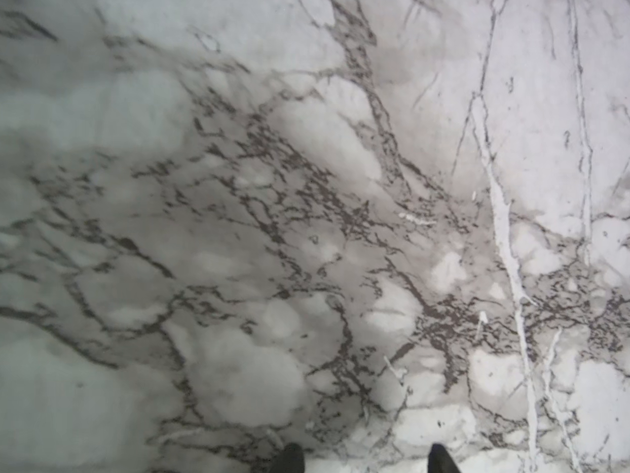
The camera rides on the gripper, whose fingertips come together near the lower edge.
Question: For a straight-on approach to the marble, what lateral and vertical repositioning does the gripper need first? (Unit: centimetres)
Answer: right: 0.2, then up: 5.7

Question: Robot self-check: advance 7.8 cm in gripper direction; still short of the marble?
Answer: no

